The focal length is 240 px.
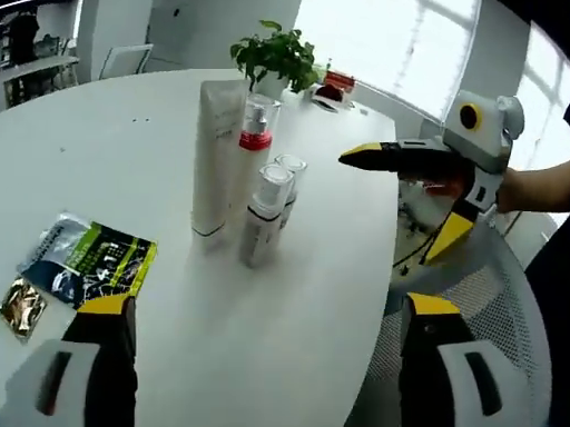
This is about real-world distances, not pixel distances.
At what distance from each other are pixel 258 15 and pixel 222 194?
2725 millimetres

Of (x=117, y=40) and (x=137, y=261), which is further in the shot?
(x=117, y=40)

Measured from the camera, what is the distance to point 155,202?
291 mm

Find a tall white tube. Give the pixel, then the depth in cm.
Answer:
[213,167], 19.0 cm

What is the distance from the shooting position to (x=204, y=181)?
0.196 m

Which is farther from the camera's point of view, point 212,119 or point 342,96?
point 342,96

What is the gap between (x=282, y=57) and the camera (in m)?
0.769

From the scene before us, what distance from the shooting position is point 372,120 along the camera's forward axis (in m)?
1.221

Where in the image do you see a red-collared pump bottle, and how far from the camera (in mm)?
[255,144], 225 mm

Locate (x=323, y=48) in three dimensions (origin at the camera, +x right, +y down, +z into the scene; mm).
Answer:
(430, -1685, 1968)

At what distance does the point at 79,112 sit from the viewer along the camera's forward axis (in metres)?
0.409

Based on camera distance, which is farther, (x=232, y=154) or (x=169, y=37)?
(x=169, y=37)

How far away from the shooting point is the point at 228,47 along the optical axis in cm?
219.8

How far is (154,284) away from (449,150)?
341mm

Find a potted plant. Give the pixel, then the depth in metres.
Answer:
(275,58), 0.758 metres

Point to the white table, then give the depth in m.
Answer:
[74,149], 0.305 m

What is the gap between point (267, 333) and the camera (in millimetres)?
213

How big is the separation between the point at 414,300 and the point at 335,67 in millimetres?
2527

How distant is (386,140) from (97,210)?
1070 mm

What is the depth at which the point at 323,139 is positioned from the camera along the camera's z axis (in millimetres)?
677

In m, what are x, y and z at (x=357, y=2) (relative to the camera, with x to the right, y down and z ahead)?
(0.790, -2.064, 1.548)
